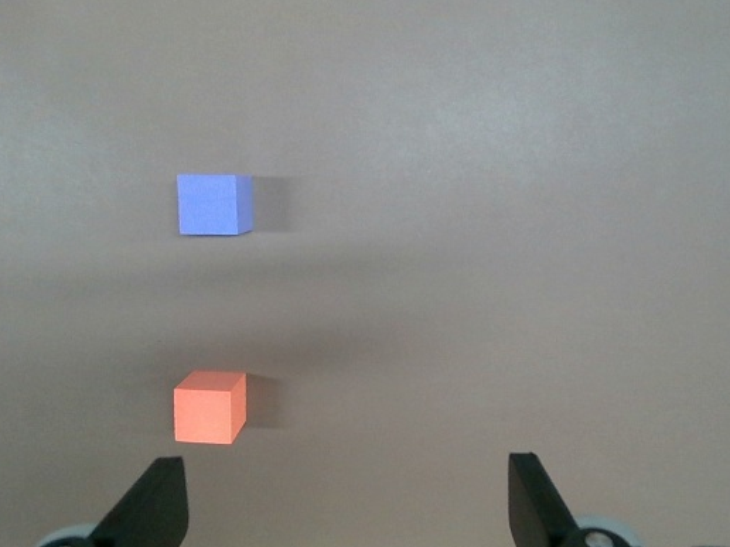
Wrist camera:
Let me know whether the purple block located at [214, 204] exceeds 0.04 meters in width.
yes
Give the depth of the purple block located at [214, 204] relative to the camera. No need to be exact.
0.55 meters
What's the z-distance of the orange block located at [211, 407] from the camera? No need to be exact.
0.58 meters
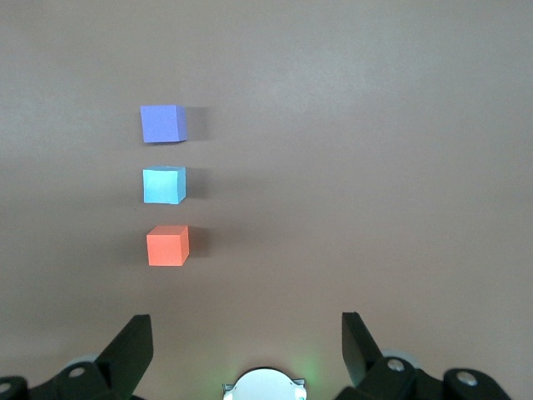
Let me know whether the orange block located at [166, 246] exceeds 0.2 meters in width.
no
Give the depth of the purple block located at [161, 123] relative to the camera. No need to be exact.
0.54 meters
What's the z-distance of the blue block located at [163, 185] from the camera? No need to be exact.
0.56 meters
